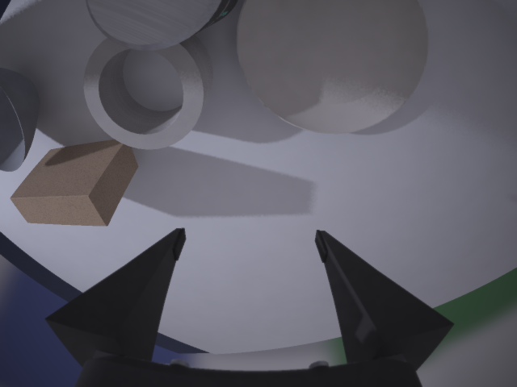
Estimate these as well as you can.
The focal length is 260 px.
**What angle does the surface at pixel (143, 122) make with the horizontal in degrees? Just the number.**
90

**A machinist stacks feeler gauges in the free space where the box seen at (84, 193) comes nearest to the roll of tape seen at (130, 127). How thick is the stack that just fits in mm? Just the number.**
30

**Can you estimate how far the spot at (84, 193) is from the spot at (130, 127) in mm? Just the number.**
71

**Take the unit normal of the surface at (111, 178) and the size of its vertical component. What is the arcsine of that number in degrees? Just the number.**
0

